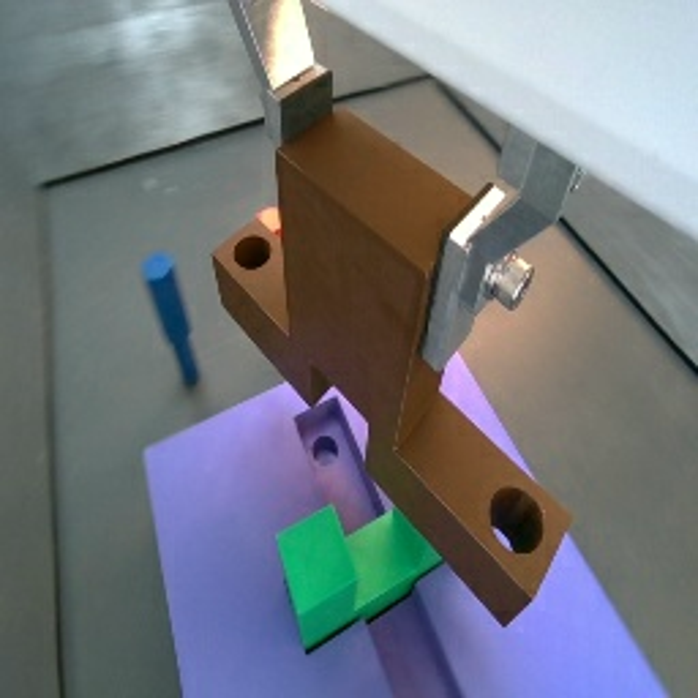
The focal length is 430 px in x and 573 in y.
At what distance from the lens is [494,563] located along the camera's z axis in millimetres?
150

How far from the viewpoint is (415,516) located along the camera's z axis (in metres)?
0.179

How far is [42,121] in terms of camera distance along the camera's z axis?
49.1 cm

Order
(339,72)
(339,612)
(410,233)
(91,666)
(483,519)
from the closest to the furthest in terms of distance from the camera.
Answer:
(410,233) < (483,519) < (339,612) < (91,666) < (339,72)

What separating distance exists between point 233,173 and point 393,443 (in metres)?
0.432

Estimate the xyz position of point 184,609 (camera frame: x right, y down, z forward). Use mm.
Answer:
(-88, 108, 238)

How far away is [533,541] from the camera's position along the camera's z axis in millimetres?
161

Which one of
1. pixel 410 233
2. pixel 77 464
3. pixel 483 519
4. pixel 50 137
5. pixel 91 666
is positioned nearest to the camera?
pixel 410 233

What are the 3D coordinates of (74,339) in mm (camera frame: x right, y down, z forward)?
(-248, -9, 396)

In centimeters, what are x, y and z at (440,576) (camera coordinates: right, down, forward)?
(5.9, 9.9, 25.0)

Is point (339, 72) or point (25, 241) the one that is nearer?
point (25, 241)

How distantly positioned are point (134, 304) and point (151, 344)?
0.047m

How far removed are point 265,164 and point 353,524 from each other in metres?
0.374

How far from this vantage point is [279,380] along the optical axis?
0.378 meters

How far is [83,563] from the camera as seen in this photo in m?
0.300

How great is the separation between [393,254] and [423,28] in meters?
0.055

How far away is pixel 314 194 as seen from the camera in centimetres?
13.3

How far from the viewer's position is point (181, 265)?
444 mm

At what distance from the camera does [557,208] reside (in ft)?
0.290

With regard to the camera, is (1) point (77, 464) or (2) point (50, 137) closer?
(1) point (77, 464)

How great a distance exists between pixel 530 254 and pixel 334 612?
37.2 centimetres

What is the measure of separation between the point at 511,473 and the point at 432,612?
4.26 inches

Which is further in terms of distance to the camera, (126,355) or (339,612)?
(126,355)
